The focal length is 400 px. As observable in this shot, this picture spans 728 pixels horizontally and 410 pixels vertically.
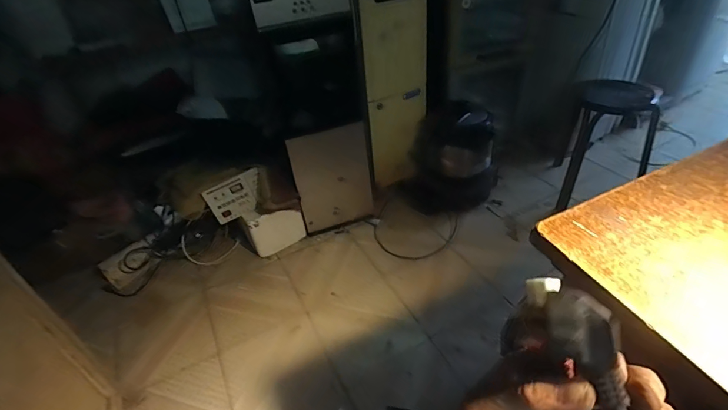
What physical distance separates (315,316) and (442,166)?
794mm

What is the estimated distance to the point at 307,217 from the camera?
1599 millimetres

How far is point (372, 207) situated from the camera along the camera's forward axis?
171.0cm

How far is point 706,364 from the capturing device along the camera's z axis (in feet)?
1.02

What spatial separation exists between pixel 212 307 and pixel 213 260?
1.002 feet

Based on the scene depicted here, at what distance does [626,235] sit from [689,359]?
134mm

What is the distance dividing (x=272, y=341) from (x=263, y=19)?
3.218 ft

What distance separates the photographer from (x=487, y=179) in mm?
1684

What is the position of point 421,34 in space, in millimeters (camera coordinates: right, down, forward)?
(223, -666, 1556)

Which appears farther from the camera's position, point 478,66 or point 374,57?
point 478,66

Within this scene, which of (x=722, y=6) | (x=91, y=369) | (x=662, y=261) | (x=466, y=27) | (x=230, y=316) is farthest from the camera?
(x=722, y=6)

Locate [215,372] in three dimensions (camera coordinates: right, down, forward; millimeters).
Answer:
(-454, 509, 1218)

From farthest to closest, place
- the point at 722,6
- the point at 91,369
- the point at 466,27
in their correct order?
the point at 722,6 → the point at 466,27 → the point at 91,369

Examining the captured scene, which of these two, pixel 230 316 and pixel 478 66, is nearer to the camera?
pixel 230 316

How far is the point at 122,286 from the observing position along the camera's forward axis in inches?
59.30

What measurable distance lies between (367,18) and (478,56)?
55.8cm

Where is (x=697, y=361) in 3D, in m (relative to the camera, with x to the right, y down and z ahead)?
(0.261, 0.122, 0.313)

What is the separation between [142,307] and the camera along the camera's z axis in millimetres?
1475

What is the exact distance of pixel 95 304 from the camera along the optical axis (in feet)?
4.72

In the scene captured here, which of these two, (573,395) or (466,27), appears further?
(466,27)

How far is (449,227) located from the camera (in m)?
1.63

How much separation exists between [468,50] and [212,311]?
1.41 m

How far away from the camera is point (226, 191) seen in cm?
141.8
